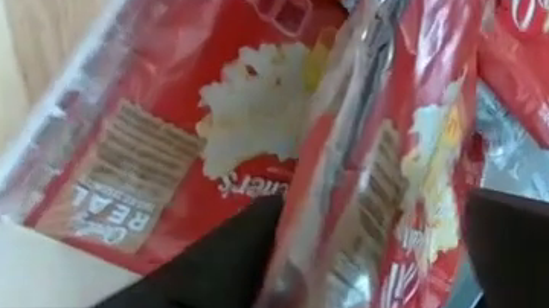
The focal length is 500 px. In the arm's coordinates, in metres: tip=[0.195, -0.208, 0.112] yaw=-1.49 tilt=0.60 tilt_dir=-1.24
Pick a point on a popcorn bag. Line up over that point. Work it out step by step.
Popcorn bag: at (368, 200)
Where the gripper would land: (373, 215)
Error right in the image ≈ -0.006 m
Error up in the image ≈ 0.007 m
Image right, in the arm's axes = (cos(yaw), sin(yaw)) = (cos(-1.49), sin(-1.49)) = (0.081, -0.997)
Image up, in the arm's axes = (-sin(yaw), cos(yaw)) = (0.997, 0.081)
Move = error right × image right + error up × image up = -0.006 × (0.081, -0.997) + 0.007 × (0.997, 0.081) = (0.006, 0.007) m
New position = tip + move = (0.195, -0.208) + (0.006, 0.007) = (0.201, -0.201) m
Distance to move = √(0.006² + 0.007²) = 0.009 m
Lined up before moving (within 0.02 m)? 0.009 < 0.02, so yes
